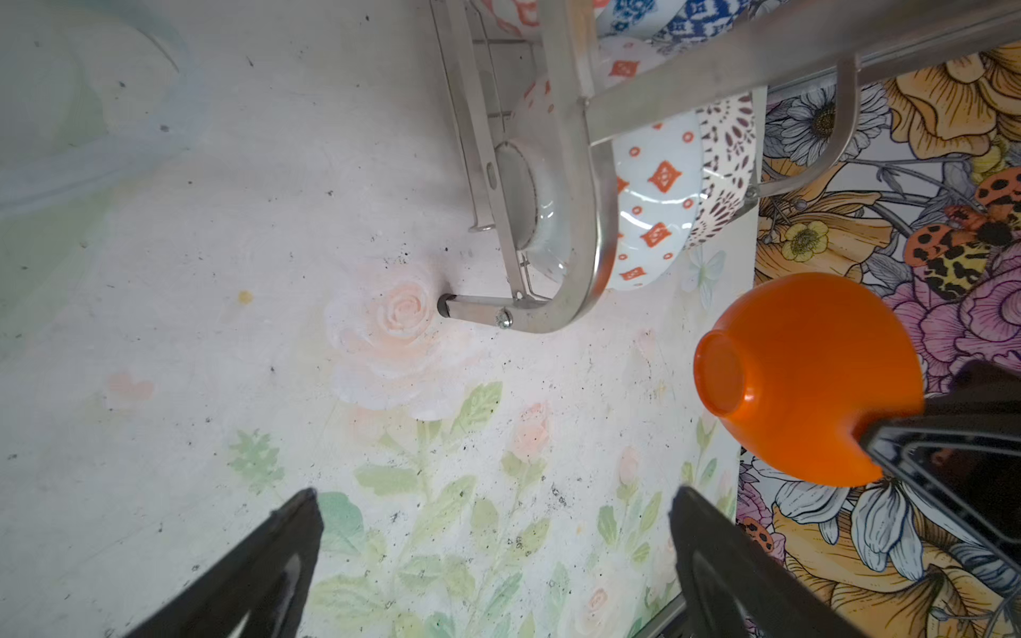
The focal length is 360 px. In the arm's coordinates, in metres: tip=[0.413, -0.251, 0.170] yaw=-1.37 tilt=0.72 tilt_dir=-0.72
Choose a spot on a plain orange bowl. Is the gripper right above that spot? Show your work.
Plain orange bowl: pixel (801, 380)
Going straight down, the gripper lands at: (349, 384)
Offset right in the image ≈ 0.168 m
Offset up in the image ≈ 0.012 m
Image right, in the arm's axes = (cos(yaw), sin(yaw)) = (cos(-1.37), sin(-1.37)) = (0.199, -0.980)
Image up, in the arm's axes = (-sin(yaw), cos(yaw)) = (0.980, 0.199)
Move = offset right * image right + offset up * image up = 0.168 * (0.199, -0.980) + 0.012 * (0.980, 0.199) = (0.045, -0.162) m
New position = tip + move = (0.413, -0.251) + (0.045, -0.162) = (0.458, -0.413) m
Distance to move = sqrt(0.045^2 + (-0.162)^2) = 0.168 m
Lined up (within 0.02 m)? 0.168 >= 0.02, so no
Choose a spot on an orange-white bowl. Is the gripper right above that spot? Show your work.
Orange-white bowl: pixel (654, 203)
Going straight down, the gripper lands at: (349, 384)
Offset right in the image ≈ 0.082 m
Offset up in the image ≈ 0.086 m
Image right, in the arm's axes = (cos(yaw), sin(yaw)) = (cos(-1.37), sin(-1.37)) = (0.199, -0.980)
Image up, in the arm's axes = (-sin(yaw), cos(yaw)) = (0.980, 0.199)
Move = offset right * image right + offset up * image up = 0.082 * (0.199, -0.980) + 0.086 * (0.980, 0.199) = (0.101, -0.063) m
New position = tip + move = (0.413, -0.251) + (0.101, -0.063) = (0.514, -0.314) m
Distance to move = sqrt(0.101^2 + (-0.063)^2) = 0.119 m
Lined up (within 0.02 m)? 0.119 >= 0.02, so no
